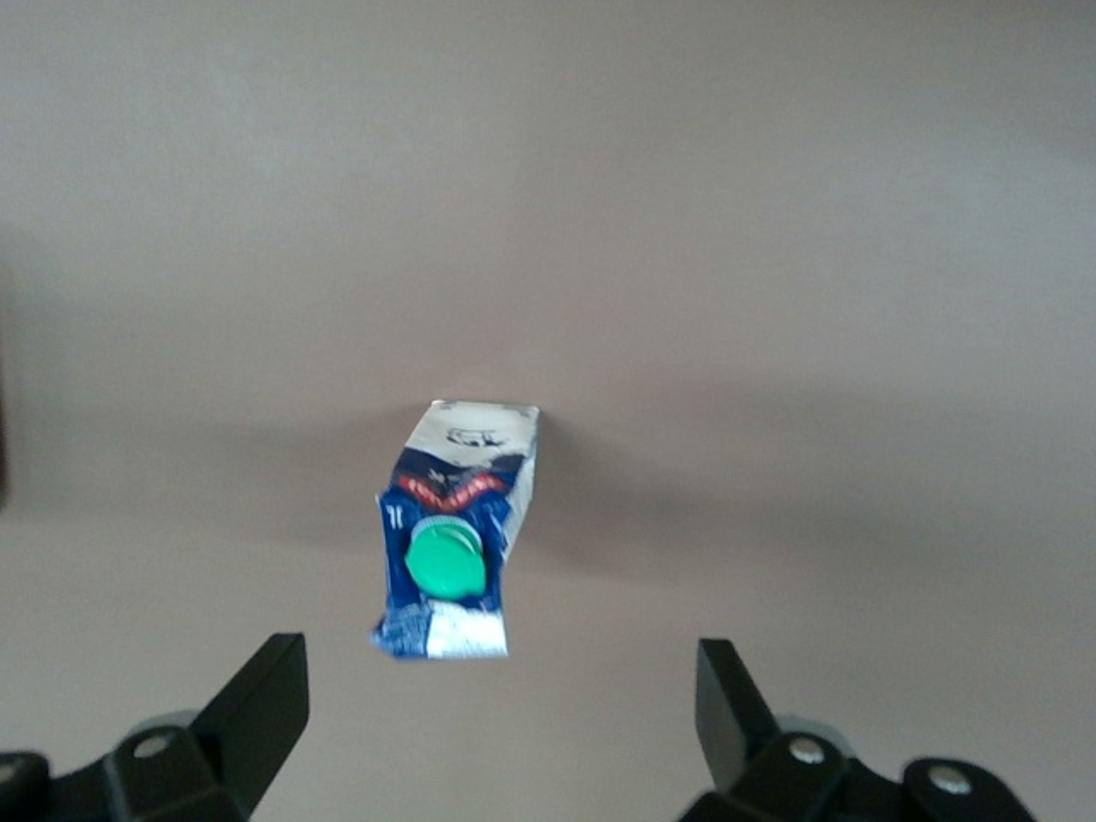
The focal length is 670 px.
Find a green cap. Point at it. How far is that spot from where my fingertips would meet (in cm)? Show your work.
Where the fingertips would meet: pixel (508, 655), depth ≈ 16.4 cm
Green cap: pixel (442, 557), depth ≈ 28.7 cm
Ahead = object depth - fingertip depth = 28.7 - 16.4 = 12.3 cm
Right of the fingertips ≈ -3.7 cm
Down from the fingertips ≈ 0.2 cm
Straight-line distance = √(ahead² + right² + down²) = √(12.3² + (-3.7)² + 0.2²) = 12.8 cm
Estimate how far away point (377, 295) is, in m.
0.450
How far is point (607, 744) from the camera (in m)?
0.538
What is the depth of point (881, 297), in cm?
44.2
